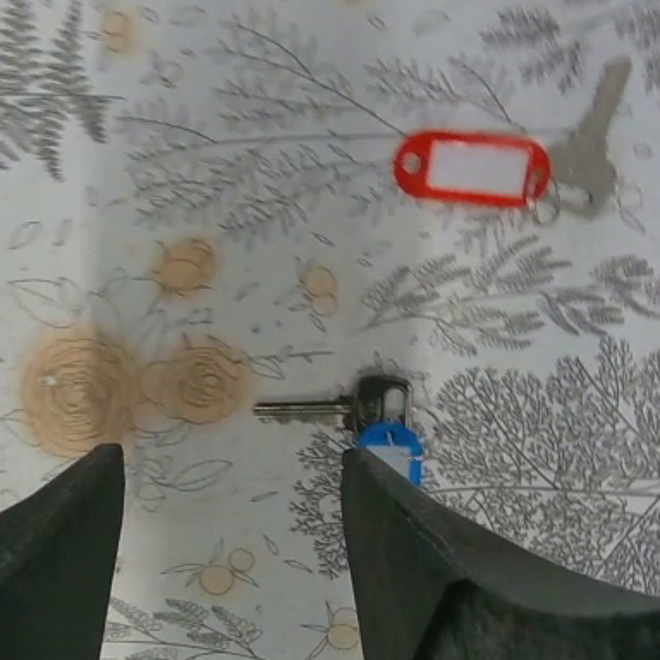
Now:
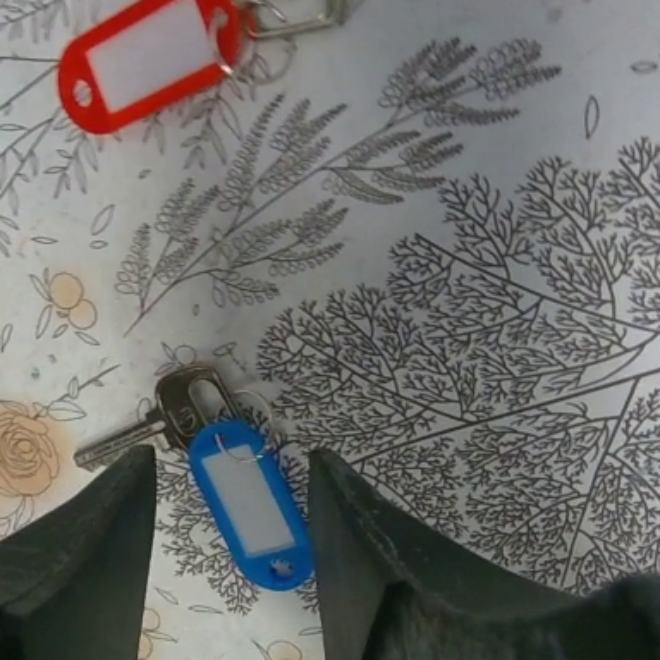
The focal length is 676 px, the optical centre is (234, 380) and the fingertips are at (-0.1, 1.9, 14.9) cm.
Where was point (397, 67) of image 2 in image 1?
[608, 258]
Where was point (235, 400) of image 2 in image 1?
[410, 414]
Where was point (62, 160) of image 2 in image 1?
[369, 195]
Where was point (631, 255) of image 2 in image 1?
out of view
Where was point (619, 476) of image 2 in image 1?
[627, 554]
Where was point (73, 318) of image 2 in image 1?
[314, 303]
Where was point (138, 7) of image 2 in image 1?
[484, 137]
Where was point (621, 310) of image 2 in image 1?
out of view
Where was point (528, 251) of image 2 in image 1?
[633, 396]
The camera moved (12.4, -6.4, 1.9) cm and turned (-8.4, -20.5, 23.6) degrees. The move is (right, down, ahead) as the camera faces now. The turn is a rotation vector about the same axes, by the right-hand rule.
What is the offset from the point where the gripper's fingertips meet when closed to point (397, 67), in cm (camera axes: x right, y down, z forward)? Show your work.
Same point in image 1: (608, 258)
Lens distortion: small
With the camera's turn undone = (608, 258) rotated by (8.4, 20.5, -23.6) degrees = (907, -168)
Disparity in x = 907 - 397 = 510 px
Pixels from centre = 907 - 234 = 673 px
Depth = (focal length * move right - pixels from centre * move ahead) / disparity = (676 * 12.4 - 673 * 1.9) / 510 = (8382.4 - 1278.7) / 510 = 7103.7 / 510 = 13.9 cm
Right of the camera = (x - centre x) * depth / focal length = (397 - 234) * 13.9 / 676 = 3.4 cm
Down from the camera = (y - centre y) * depth / focal length = (67 - 380) * 13.9 / 676 = -6.4 cm
Offset = (right, down, depth) - fingertips = (3.4, -6.4, 13.9) - (-0.1, 1.9, 14.9) = (3.5, -8.3, -1.0) cm
Between the fingers? no
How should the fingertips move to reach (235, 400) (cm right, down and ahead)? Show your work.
Same point in image 1: (410, 414)
Lens distortion: small
With the camera's turn undone = (410, 414) rotated by (8.4, 20.5, -23.6) degrees = (682, 169)
Disparity in x = 682 - 235 = 447 px
Pixels from centre = 682 - 234 = 448 px
Depth = (focal length * move right - pixels from centre * move ahead) / disparity = (676 * 12.4 - 448 * 1.9) / 447 = (8382.4 - 851.2) / 447 = 7531.2 / 447 = 16.8 cm
Right of the camera = (x - centre x) * depth / focal length = (235 - 234) * 16.8 / 676 = 0.0 cm
Down from the camera = (y - centre y) * depth / focal length = (400 - 380) * 16.8 / 676 = 0.5 cm
Offset = (right, down, depth) - fingertips = (0.0, 0.5, 16.8) - (-0.1, 1.9, 14.9) = (0.1, -1.4, 1.9) cm
Between the fingers? no
